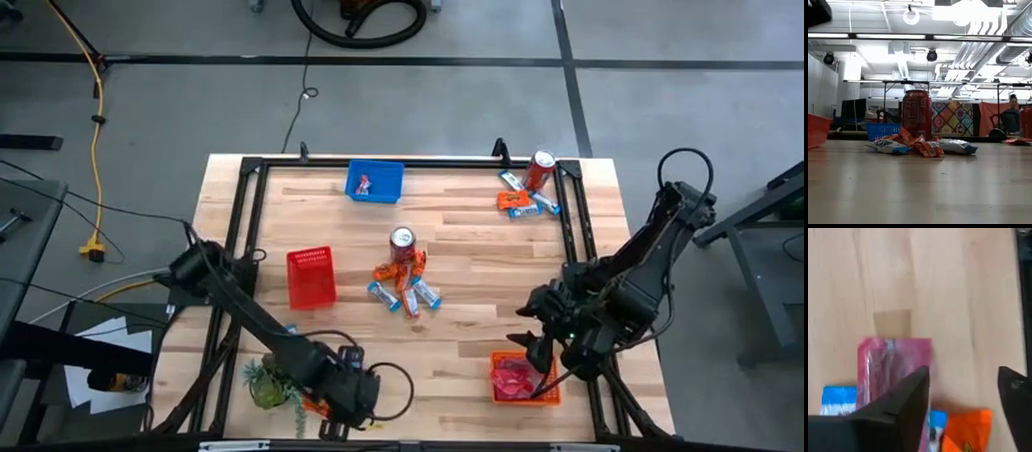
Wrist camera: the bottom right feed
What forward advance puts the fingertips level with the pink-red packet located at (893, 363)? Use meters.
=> 0.056 m.
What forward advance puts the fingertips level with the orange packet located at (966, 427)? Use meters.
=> 0.040 m.
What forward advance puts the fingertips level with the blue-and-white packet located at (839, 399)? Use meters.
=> 0.036 m.
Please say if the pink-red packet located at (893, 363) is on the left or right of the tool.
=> Left.
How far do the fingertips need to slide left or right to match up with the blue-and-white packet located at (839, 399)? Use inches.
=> 3.8 in left.
